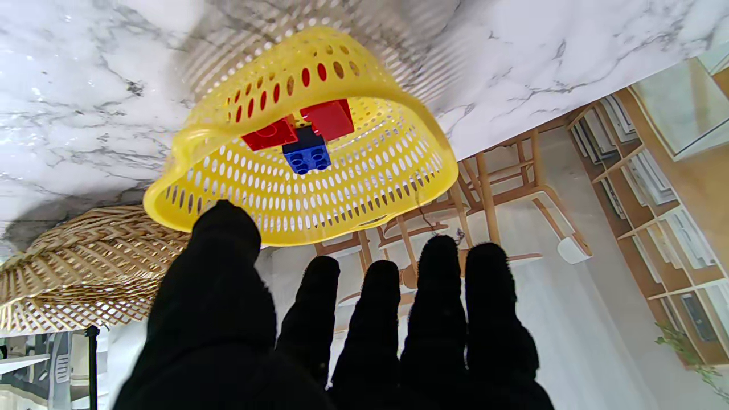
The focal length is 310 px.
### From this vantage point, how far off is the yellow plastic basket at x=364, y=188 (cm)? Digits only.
27

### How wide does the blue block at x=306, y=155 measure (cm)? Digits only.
3

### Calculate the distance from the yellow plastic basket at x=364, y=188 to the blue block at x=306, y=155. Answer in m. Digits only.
0.06

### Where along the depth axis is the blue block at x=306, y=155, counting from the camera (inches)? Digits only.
9

